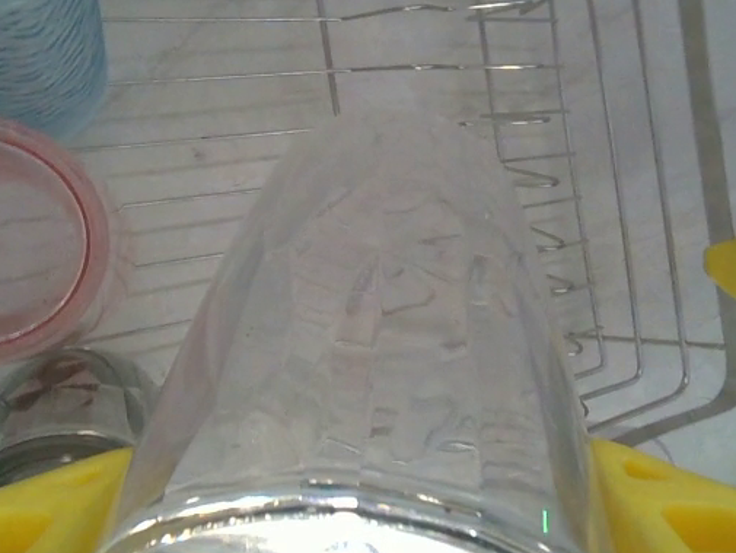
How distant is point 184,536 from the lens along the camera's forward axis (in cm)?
6.3

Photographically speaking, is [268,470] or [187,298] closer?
[268,470]

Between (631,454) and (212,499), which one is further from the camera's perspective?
(631,454)

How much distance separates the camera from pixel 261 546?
0.064 meters

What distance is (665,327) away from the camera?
463 millimetres

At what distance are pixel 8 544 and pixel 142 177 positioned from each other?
25.5 cm

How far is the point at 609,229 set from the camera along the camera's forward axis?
0.438 meters

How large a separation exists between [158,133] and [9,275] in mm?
183

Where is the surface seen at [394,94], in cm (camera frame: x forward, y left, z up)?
(36.0, -1.6, 11.5)

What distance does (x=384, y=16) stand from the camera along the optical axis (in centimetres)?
35.7

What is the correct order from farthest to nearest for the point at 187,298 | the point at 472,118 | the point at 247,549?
the point at 472,118 → the point at 187,298 → the point at 247,549

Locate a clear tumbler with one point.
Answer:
[370,350]

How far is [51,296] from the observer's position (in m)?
0.140

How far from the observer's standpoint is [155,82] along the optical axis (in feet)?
0.975

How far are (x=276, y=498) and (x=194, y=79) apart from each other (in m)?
0.286

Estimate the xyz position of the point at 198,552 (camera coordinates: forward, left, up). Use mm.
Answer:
(63, 19, -30)

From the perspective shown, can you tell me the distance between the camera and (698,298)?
48.0 centimetres

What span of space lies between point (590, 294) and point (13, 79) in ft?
1.262
